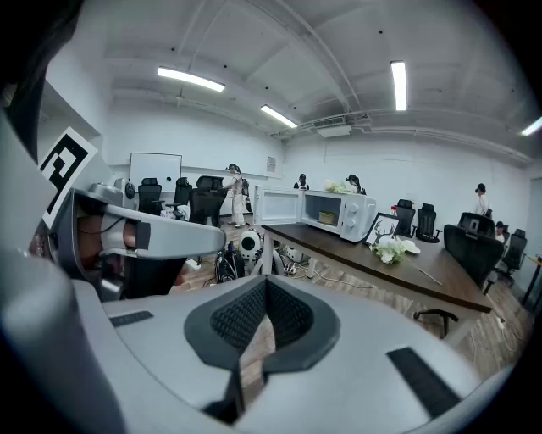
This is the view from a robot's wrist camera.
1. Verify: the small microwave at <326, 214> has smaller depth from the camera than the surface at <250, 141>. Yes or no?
yes
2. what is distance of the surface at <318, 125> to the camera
3.16 metres
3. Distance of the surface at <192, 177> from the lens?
2.92 metres
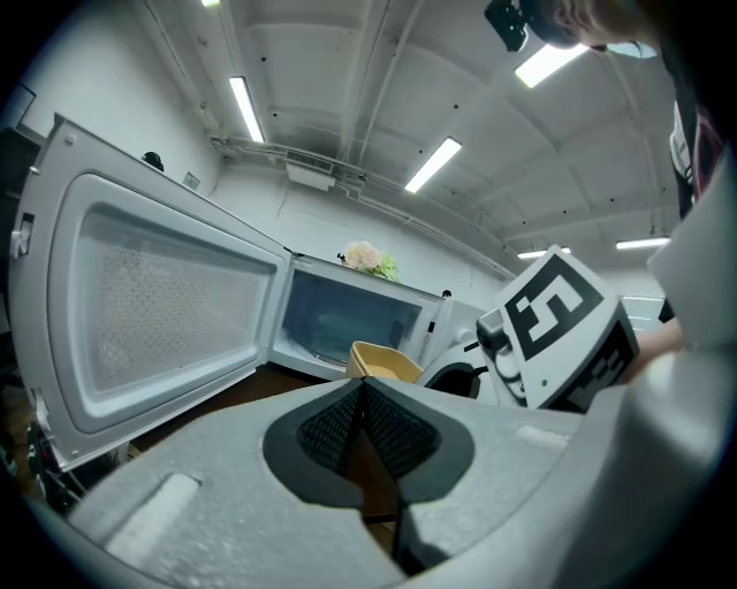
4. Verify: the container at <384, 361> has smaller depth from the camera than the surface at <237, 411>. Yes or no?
no
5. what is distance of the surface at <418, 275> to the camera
3.99 metres
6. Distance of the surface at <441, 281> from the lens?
4.11 metres
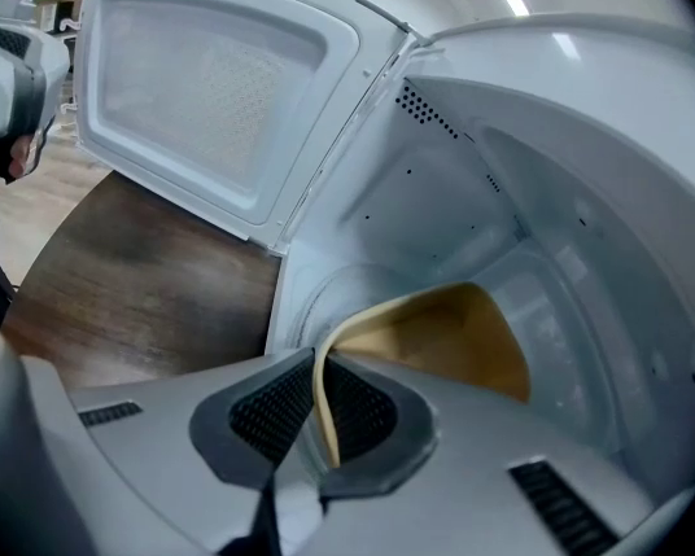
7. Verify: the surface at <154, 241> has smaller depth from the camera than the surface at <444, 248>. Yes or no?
yes
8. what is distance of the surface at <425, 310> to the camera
0.17 metres
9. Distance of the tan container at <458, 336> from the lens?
0.18 metres
